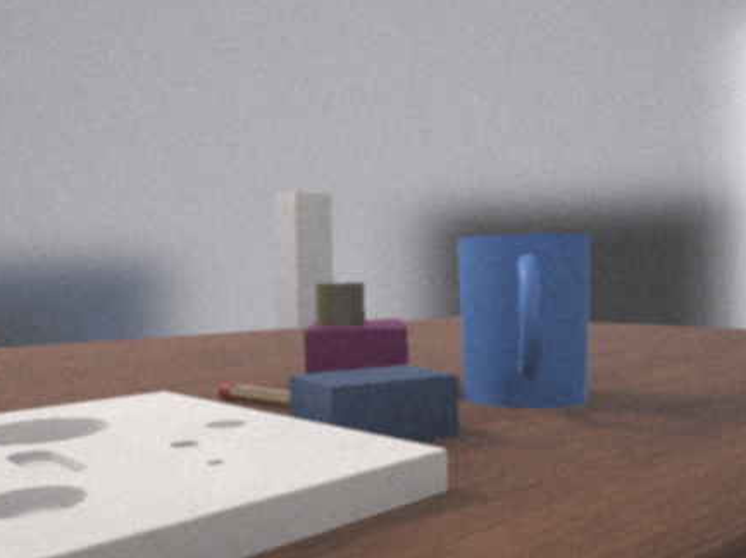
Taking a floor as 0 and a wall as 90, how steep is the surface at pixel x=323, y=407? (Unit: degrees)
90 degrees
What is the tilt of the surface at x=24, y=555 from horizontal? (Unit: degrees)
2 degrees
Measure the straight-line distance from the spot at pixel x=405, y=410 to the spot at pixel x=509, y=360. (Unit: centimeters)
10 cm
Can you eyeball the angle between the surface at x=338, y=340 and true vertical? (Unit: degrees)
0 degrees
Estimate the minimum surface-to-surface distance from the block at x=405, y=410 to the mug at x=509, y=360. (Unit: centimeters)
5 cm
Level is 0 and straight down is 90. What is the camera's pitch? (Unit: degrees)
0 degrees
